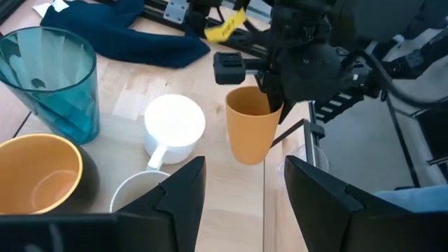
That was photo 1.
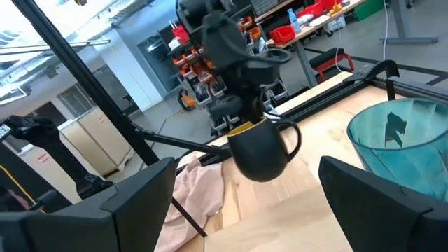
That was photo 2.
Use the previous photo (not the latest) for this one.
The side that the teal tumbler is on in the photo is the left.
